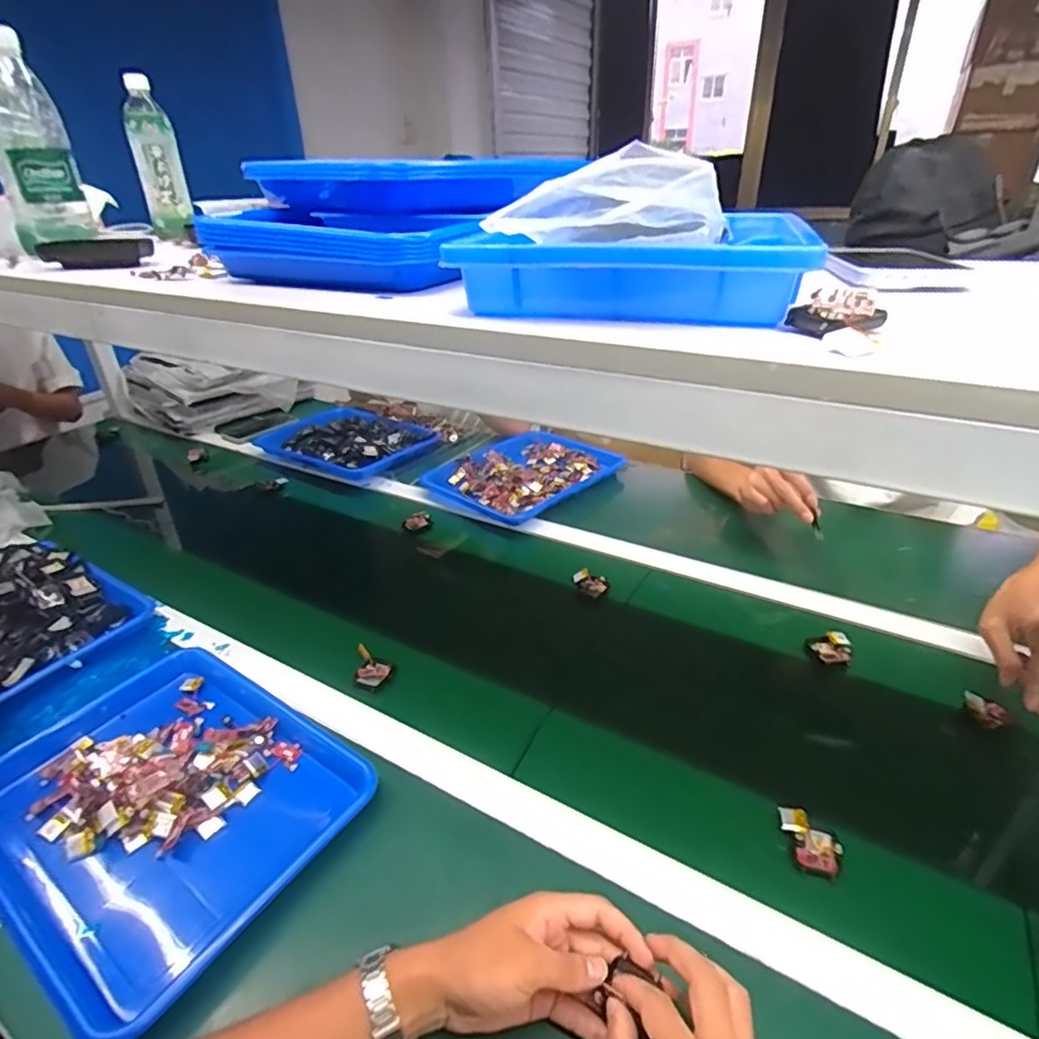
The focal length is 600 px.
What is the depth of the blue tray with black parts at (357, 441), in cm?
126.3
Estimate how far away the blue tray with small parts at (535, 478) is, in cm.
112.6
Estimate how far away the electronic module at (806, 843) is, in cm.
50.2
